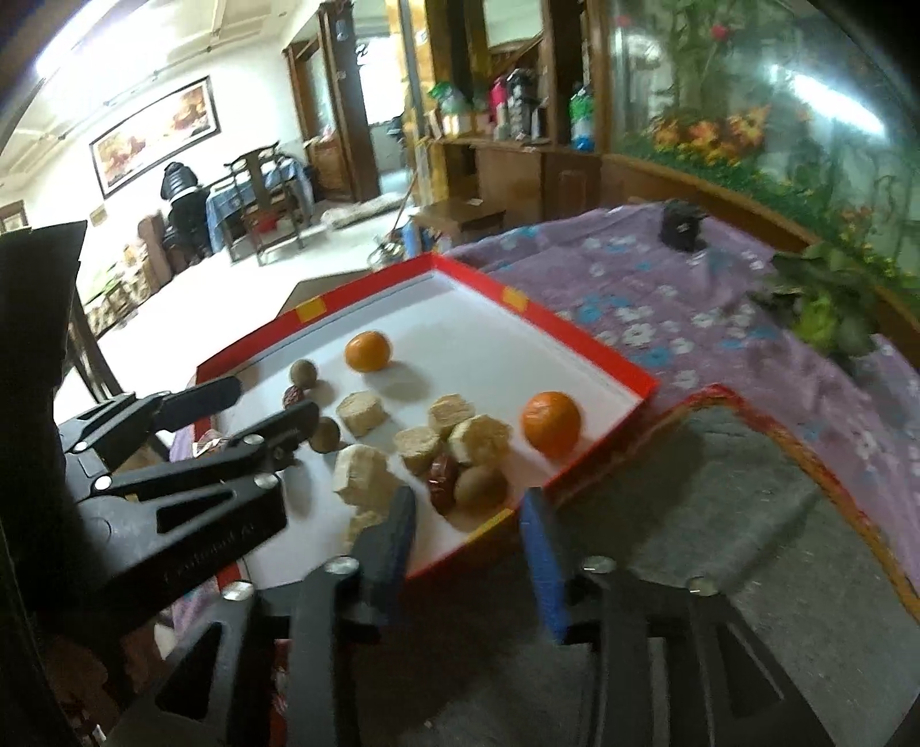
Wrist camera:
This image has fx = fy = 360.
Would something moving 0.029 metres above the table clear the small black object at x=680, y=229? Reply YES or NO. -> NO
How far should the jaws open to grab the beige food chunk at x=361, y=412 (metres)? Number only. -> 0.026
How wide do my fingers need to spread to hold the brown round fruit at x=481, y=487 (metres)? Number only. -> 0.025
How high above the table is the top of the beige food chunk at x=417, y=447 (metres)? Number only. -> 0.019
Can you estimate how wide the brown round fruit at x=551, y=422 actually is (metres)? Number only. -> 0.034
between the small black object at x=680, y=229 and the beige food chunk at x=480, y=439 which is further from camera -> small black object
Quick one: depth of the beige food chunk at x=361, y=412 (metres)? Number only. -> 0.203
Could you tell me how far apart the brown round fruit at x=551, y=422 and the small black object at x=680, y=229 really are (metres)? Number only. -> 0.394
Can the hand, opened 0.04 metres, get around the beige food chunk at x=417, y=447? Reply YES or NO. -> YES
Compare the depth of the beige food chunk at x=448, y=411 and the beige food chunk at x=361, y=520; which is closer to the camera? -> beige food chunk at x=361, y=520
